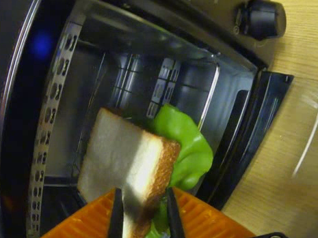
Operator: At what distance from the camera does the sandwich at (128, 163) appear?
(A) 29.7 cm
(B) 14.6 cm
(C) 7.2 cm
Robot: (B) 14.6 cm
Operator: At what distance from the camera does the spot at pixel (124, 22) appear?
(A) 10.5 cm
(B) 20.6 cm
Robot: (A) 10.5 cm
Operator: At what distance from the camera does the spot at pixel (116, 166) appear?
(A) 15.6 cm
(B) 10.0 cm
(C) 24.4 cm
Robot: (A) 15.6 cm
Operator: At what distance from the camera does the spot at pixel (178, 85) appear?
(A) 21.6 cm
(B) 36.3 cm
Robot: (A) 21.6 cm
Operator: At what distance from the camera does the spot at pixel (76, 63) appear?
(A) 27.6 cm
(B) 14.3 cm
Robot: (A) 27.6 cm
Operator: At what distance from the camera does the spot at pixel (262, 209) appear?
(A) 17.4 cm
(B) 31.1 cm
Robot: (A) 17.4 cm
